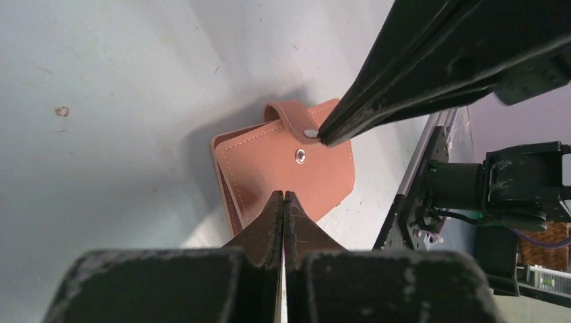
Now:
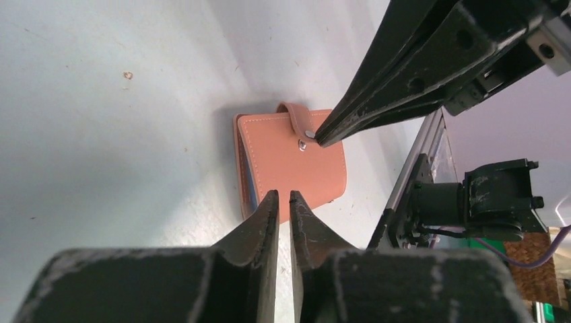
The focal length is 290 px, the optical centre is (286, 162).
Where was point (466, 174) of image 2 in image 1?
[488, 154]
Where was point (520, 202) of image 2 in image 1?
[547, 191]
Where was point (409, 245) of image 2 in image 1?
[419, 232]
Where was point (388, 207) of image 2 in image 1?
[399, 193]
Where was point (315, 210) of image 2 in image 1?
[318, 218]
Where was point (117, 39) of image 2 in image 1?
[38, 62]
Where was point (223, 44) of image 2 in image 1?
[197, 39]
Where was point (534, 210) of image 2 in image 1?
[562, 201]
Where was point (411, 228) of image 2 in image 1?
[422, 214]
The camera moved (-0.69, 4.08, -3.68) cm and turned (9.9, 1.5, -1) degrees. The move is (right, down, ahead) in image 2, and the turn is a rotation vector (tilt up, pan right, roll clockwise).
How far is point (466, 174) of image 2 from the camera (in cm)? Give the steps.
Same point in image 1: (488, 154)
Lens distortion: small
With the camera's turn undone = (488, 154) rotated by (-9.9, -1.5, 1) degrees = (479, 208)
Shift in y = 208 - 174 = 34 px
Pixels from centre = 208 - 162 = 46 px
Depth = (focal length * move down - pixels from centre * move ahead) / shift = (290 * 4.08 - 46 * (-3.68)) / 34 = (1183.2 - (-169.28)) / 34 = 1352.48 / 34 = 39.8 cm
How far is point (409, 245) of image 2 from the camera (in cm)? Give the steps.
Same point in image 1: (419, 232)
Lens distortion: small
With the camera's turn undone = (419, 232) rotated by (-9.9, -1.5, 1) degrees = (416, 289)
Shift in y = 289 - 245 = 44 px
Pixels from centre = 289 - 162 = 127 px
Depth = (focal length * move down - pixels from centre * move ahead) / shift = (290 * 4.08 - 127 * (-3.68)) / 44 = (1183.2 - (-467.36)) / 44 = 1650.56 / 44 = 37.5 cm
